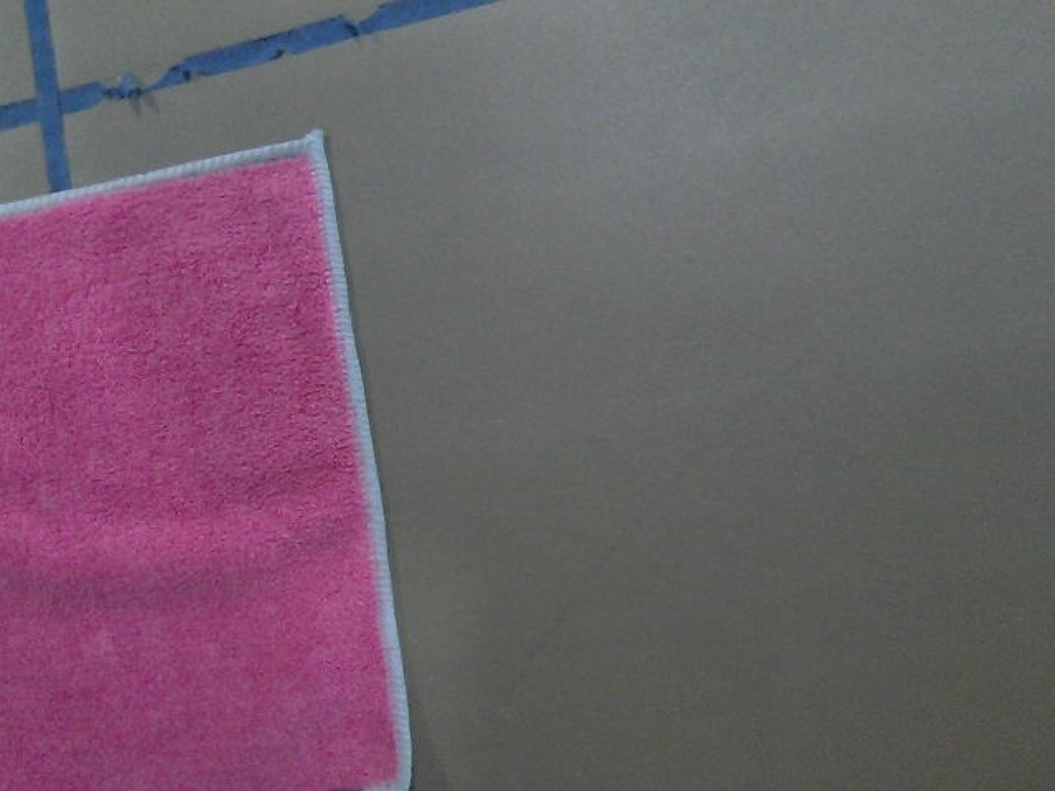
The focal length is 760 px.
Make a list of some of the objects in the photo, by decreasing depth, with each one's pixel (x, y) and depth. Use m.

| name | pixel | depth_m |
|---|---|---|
| blue tape | [48, 111] | 0.306 |
| blue tape | [223, 65] | 0.296 |
| pink cloth | [190, 599] | 0.283 |

